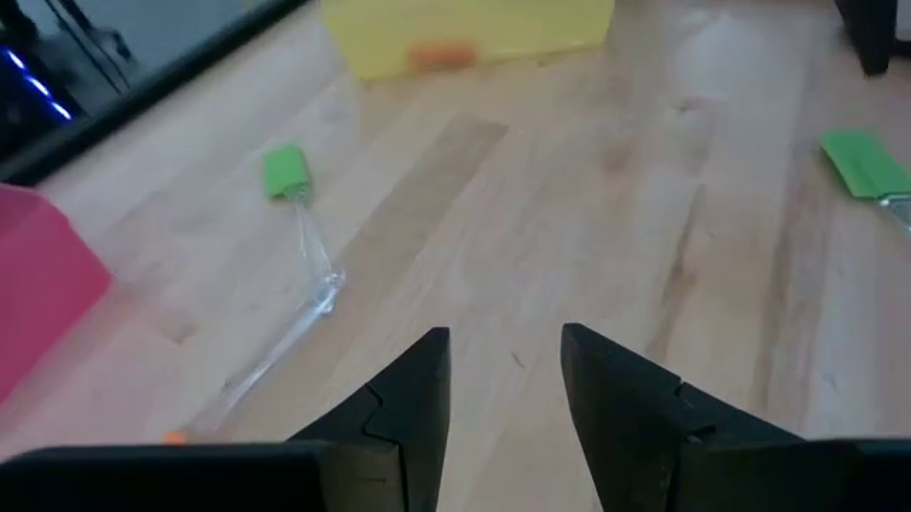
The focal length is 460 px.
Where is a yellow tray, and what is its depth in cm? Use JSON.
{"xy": [510, 29], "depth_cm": 40.0}
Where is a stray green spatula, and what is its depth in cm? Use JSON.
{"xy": [877, 182], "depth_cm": 27.2}
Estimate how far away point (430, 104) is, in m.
0.396
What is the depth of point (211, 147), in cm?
39.9
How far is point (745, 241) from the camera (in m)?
0.263
